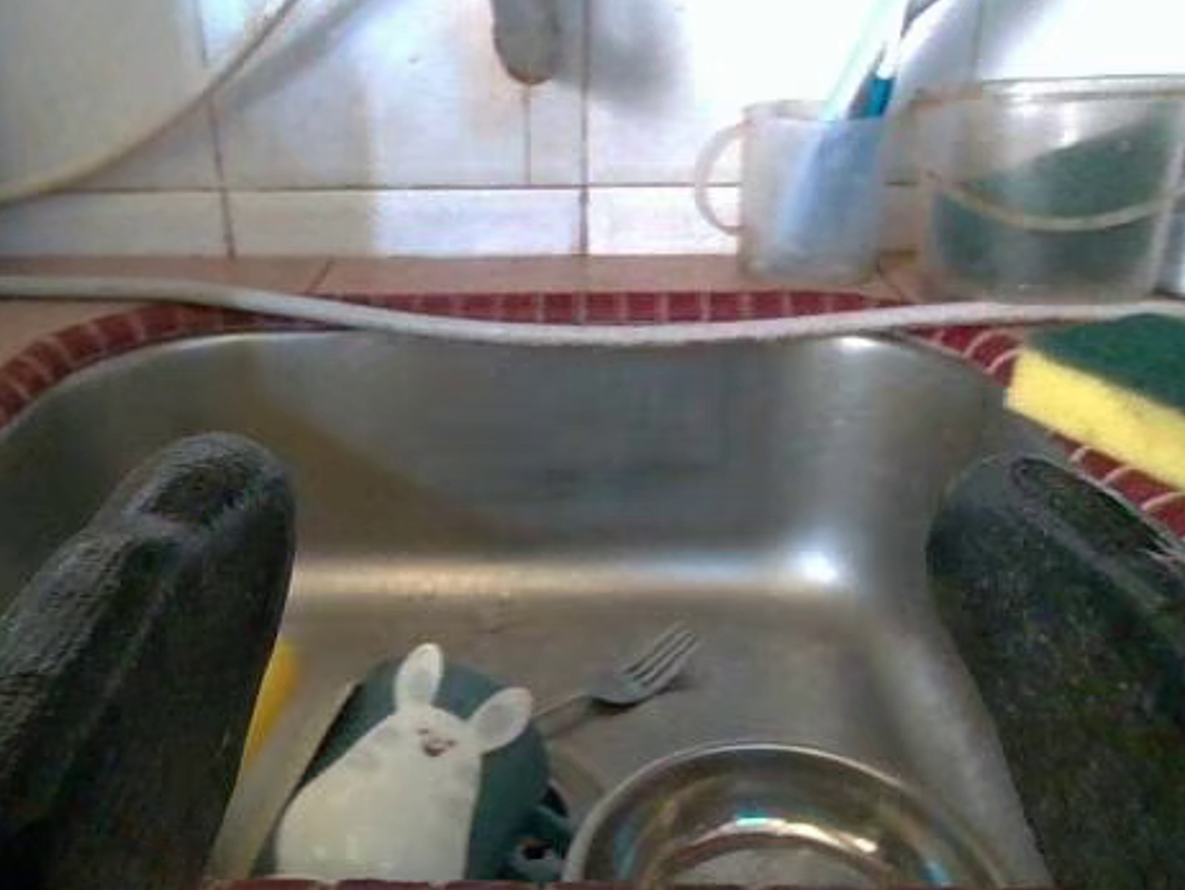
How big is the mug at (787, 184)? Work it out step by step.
True span ≈ 8.2 cm
Opposite edges: (785, 277), (790, 100)
Apparent span = √((790 − 785)² + (277 − 100)²) = 177 px
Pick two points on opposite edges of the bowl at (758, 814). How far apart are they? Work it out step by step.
True span ≈ 12.9 cm
Opposite edges: (591, 813), (950, 817)
Apparent span = √((950 − 591)² + (817 − 813)²) = 359 px
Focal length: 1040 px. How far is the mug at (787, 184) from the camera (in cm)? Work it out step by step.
Depth = focal length × true span / apparent span = 1040 × 8.2 / 177 = 48.2 cm
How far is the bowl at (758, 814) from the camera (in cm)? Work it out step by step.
Depth = focal length × true span / apparent span = 1040 × 12.9 / 359 = 37.4 cm
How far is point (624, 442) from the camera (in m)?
0.49
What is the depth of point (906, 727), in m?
0.44
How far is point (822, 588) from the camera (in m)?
0.50
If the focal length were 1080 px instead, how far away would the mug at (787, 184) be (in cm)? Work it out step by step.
Depth = focal length × true span / apparent span = 1080 × 8.2 / 177 = 50.0 cm
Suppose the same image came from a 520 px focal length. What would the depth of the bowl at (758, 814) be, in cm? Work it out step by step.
Depth = focal length × true span / apparent span = 520 × 12.9 / 359 = 18.7 cm
